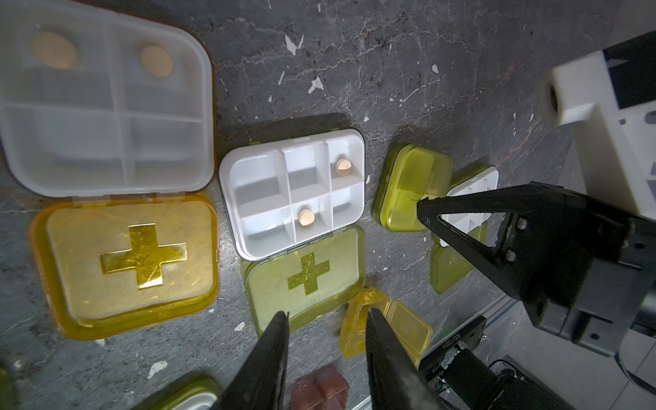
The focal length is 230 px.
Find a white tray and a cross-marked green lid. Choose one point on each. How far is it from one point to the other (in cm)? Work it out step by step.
White tray: pixel (276, 178), depth ~ 13.7 cm
Cross-marked green lid: pixel (304, 282), depth ~ 18.1 cm
Difference in the image plane ~ 7.5 cm
Depth difference = 18.1 - 13.7 = 4.4 cm
Total distance = sqrt(difference in the image plane**2 + depth difference**2) = sqrt(7.5**2 + 4.4**2) = 8.7 cm
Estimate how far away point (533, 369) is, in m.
0.569
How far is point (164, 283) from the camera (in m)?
0.131
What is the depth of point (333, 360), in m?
0.240
